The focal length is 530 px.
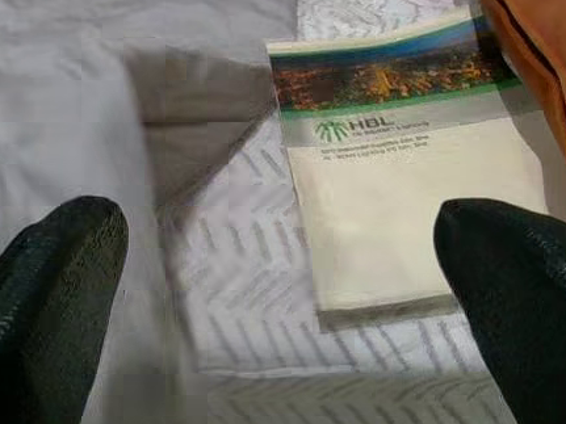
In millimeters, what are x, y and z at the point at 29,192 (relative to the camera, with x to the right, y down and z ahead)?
(-184, -14, 373)

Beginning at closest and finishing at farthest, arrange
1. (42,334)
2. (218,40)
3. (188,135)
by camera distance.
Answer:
1. (42,334)
2. (188,135)
3. (218,40)

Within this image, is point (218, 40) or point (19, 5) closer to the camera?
point (218, 40)

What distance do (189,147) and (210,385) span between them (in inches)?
7.00

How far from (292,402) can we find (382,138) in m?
0.204

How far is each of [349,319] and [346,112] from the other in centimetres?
18.0

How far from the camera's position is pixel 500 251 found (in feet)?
0.272

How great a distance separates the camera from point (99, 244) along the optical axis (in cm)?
8.7

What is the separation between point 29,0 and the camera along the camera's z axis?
0.636 m

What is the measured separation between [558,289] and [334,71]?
1.378 feet

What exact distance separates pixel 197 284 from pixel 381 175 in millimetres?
153

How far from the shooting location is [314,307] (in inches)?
13.28

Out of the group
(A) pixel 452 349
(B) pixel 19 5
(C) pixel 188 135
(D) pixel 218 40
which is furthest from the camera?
(B) pixel 19 5

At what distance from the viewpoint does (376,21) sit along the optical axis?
0.533 metres

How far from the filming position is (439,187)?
1.239ft

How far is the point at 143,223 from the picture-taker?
370 mm

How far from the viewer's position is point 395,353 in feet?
1.059

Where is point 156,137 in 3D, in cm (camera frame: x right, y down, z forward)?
(-10.2, -6.0, 41.8)

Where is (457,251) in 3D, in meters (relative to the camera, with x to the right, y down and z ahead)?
(0.032, 0.007, 0.099)

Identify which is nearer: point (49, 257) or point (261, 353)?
point (49, 257)

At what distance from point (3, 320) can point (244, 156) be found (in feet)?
1.140

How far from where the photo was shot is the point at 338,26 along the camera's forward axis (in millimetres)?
536
